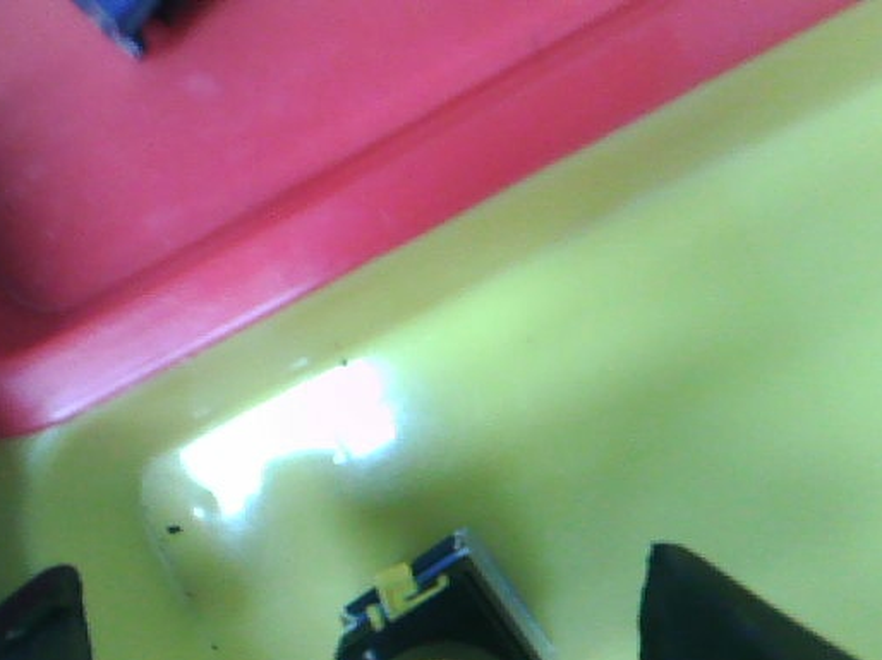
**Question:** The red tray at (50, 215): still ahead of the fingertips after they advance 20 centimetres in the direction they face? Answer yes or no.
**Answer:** No

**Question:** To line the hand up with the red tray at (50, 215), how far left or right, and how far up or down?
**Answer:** Left: 6.9 centimetres, then up: 4.2 centimetres

